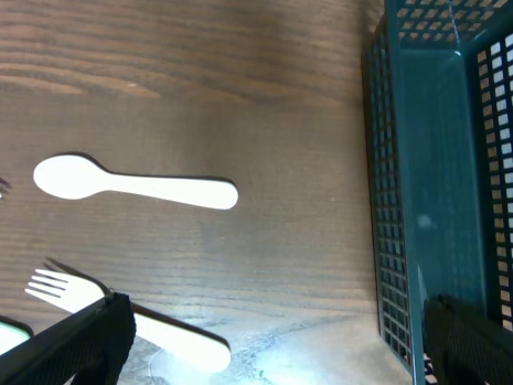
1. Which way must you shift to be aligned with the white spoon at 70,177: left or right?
left
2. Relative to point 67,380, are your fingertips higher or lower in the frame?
higher
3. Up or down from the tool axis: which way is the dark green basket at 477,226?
down
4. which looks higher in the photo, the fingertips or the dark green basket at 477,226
the dark green basket at 477,226
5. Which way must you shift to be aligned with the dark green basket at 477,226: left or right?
right
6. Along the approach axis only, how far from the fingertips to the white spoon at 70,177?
approx. 0.187 m
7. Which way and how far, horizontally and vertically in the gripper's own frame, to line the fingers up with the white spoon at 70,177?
left: 0.163 m and down: 0.046 m
